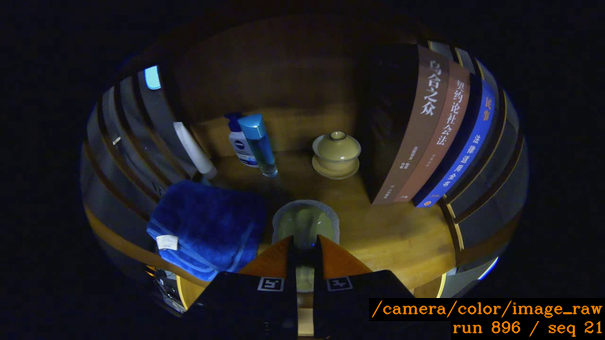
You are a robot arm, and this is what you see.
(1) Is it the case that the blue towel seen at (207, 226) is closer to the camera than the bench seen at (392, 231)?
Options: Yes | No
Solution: Yes
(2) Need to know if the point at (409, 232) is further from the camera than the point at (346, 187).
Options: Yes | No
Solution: No
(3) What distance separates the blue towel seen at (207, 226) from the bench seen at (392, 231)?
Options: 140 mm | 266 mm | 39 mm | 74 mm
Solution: 266 mm
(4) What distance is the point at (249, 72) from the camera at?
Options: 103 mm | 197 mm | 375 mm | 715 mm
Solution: 197 mm
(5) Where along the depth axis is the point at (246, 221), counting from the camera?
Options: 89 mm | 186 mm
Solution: 186 mm
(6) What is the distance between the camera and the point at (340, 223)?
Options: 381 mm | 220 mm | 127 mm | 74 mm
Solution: 220 mm
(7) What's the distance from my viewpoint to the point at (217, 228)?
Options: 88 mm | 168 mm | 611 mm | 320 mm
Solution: 168 mm
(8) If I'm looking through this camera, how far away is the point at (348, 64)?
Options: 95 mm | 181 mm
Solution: 181 mm
